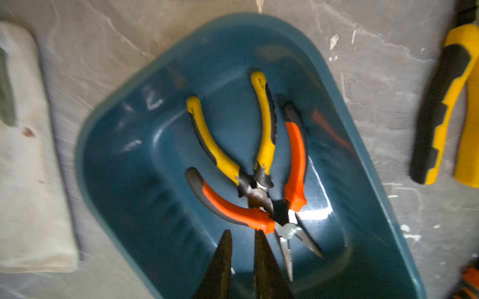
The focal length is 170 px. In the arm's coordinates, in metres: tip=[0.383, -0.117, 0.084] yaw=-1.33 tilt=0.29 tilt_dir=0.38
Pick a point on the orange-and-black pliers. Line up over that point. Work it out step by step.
Orange-and-black pliers: pixel (257, 218)
Going straight down, the gripper lands at: (243, 189)
Offset right in the picture ≈ 0.011 m
Offset up in the picture ≈ -0.018 m
Picture right, in the arm's axes = (cos(yaw), sin(yaw)) = (cos(-1.33), sin(-1.33)) = (0.238, -0.971)
Picture up, in the arm's axes = (-sin(yaw), cos(yaw)) = (0.971, 0.238)
Move = offset right × picture right + offset up × picture up = 0.011 × (0.238, -0.971) + (-0.018) × (0.971, 0.238) = (-0.015, -0.015) m
Goal = tip + move = (0.383, -0.117) + (-0.015, -0.015) = (0.368, -0.132) m
Distance to move = √((-0.015)² + (-0.015)²) = 0.021 m
Lined up to begin with (within 0.02 m)? 0.021 ≥ 0.02, so no
